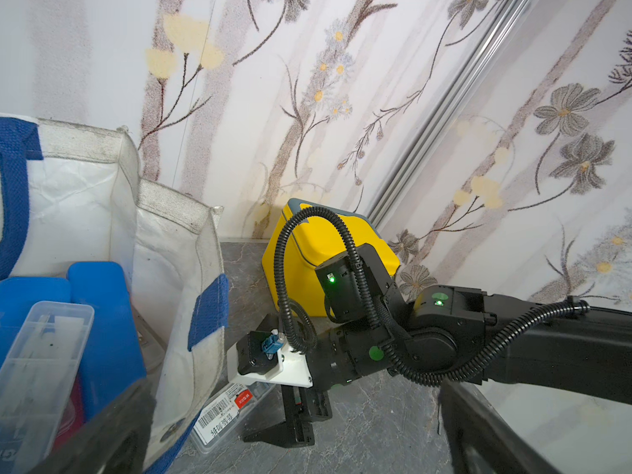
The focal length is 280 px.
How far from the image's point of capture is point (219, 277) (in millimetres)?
193

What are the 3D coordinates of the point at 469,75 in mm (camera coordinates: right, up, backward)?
(369, 368, -711)

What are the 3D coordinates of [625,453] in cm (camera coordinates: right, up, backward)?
(53.2, -35.2, -53.6)

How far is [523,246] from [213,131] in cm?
66.7

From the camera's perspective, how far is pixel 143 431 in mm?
87

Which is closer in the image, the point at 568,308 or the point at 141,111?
the point at 568,308

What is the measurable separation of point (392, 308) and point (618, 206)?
54.9 centimetres

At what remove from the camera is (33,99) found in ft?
1.054

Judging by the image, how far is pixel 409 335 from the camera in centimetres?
26.0

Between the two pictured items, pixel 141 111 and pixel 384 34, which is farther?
pixel 384 34

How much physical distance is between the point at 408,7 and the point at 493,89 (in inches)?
11.64

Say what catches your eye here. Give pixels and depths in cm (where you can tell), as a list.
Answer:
- blue case (102, 322): 25.5 cm
- clear case (24, 376)

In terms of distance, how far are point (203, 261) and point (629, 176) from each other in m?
0.727

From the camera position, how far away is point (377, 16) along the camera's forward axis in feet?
1.693

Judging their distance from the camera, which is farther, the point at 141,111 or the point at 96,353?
the point at 141,111

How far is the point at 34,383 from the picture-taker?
0.598 feet

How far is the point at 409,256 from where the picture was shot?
81.7 centimetres

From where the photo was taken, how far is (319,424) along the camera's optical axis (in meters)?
0.389
